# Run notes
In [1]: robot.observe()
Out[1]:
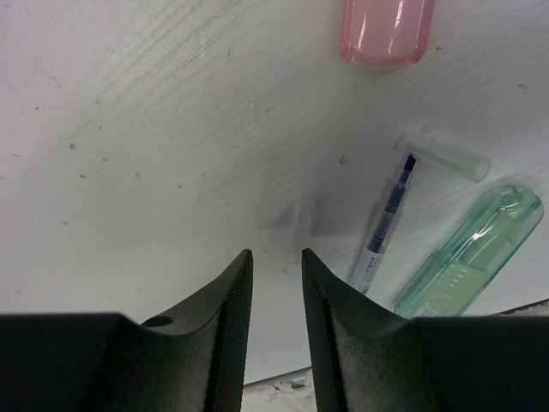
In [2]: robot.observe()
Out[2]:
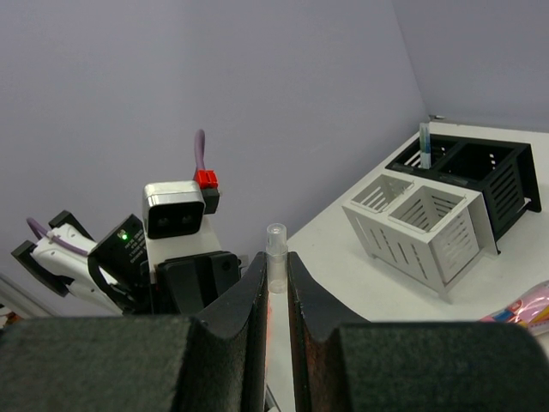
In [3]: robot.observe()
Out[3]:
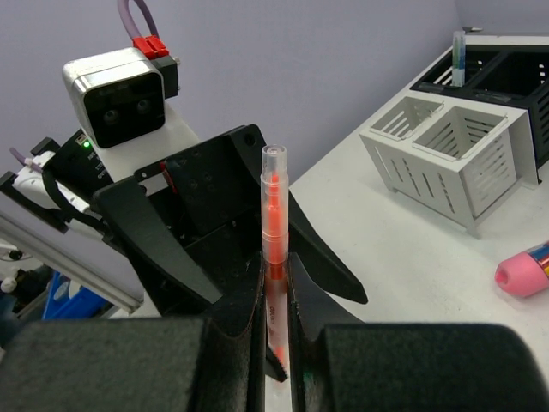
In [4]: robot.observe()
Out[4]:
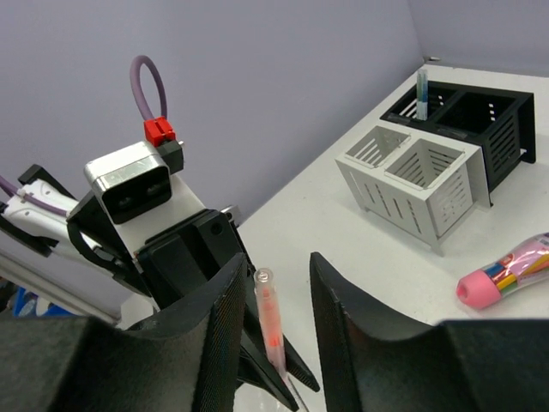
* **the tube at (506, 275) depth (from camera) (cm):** 40.2
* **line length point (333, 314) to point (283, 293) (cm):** 53.6
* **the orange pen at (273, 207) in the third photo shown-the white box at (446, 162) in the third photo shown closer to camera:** orange pen
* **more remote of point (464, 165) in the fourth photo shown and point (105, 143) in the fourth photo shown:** point (105, 143) in the fourth photo shown
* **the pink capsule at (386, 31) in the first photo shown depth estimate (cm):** 10.0
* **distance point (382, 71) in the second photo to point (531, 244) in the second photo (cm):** 55.6
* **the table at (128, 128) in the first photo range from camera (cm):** 14.5
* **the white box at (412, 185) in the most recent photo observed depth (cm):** 44.1
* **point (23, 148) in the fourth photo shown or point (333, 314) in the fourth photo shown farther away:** point (23, 148) in the fourth photo shown
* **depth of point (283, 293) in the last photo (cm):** 60.2
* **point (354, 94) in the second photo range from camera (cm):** 84.0
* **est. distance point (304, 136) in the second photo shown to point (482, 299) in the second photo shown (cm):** 51.5
